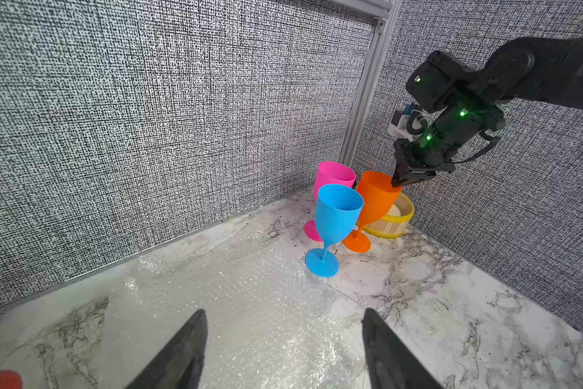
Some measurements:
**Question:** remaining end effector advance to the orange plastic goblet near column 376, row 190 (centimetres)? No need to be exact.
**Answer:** The forward distance from the fingertips along the gripper's pointing direction to the orange plastic goblet near column 376, row 190 is 34 cm.

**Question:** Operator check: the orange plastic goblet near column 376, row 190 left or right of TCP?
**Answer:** The lateral correction needed for the orange plastic goblet near column 376, row 190 is to the right.

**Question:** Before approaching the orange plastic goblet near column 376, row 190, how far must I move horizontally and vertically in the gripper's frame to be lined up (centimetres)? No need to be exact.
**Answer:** The sideways and vertical offset from the gripper's axis to the orange plastic goblet near column 376, row 190 is 19 cm to the right and 11 cm down.

